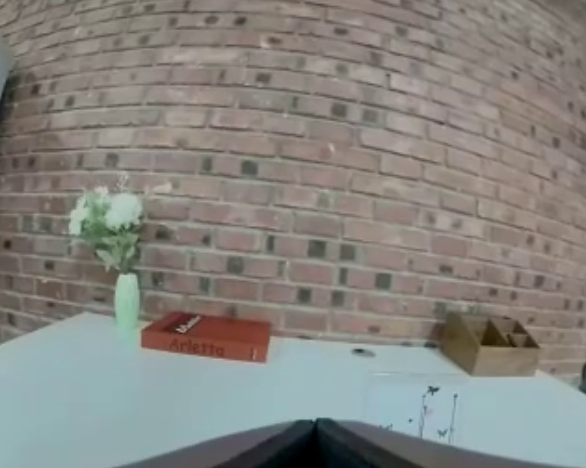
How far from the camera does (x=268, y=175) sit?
0.67 metres

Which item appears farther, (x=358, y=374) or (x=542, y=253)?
(x=542, y=253)

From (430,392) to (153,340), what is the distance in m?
0.49

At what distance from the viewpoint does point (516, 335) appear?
20.54 inches

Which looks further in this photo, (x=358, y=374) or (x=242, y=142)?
(x=242, y=142)

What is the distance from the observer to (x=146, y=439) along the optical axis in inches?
9.49

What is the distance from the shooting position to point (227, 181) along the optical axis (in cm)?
66.8

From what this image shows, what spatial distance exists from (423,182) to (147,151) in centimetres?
68.7

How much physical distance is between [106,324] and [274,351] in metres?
0.41

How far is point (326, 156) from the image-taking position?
26.67 inches

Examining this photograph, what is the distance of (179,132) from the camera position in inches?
26.37

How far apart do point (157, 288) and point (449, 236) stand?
2.473 ft

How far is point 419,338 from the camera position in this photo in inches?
26.07

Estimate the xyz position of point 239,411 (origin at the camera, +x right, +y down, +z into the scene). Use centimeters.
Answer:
(-7.6, 23.2, 32.2)

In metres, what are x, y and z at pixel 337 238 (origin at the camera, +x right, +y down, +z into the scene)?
(0.106, 0.010, 0.669)

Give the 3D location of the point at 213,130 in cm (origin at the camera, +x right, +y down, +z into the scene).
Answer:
(-19.2, -25.2, 67.2)

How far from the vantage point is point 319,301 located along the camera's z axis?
2.165 feet

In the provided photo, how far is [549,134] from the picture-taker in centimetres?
71.0

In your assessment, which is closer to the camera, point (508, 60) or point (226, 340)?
point (226, 340)

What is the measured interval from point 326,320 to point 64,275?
0.71 m

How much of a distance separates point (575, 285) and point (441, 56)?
864mm
